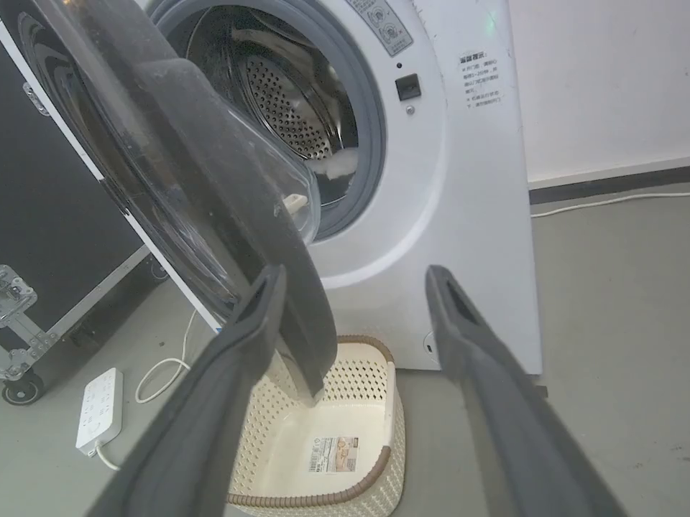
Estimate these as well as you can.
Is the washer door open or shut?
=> The washer door is open.
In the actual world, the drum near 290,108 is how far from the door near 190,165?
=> 71.9 cm
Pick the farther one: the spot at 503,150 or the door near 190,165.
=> The spot at 503,150
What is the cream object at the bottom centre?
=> Basket
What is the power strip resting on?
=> The floor
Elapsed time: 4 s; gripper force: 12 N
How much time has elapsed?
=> 4 s
